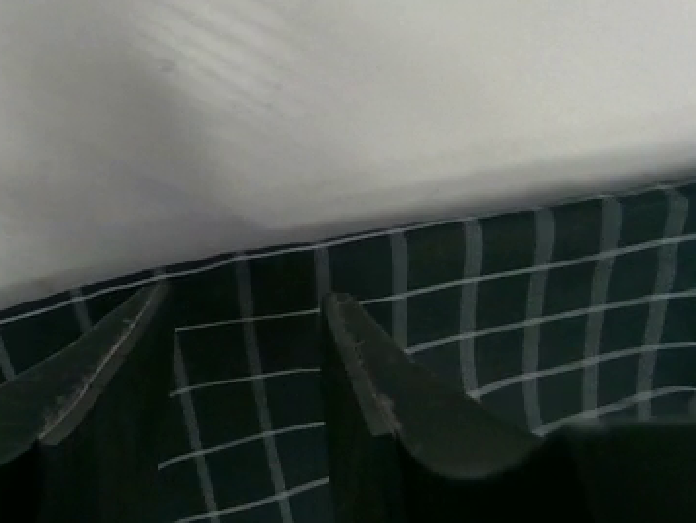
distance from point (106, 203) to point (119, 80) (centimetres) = 2.6
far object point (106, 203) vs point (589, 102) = point (589, 102)
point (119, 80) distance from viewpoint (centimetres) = 15.0
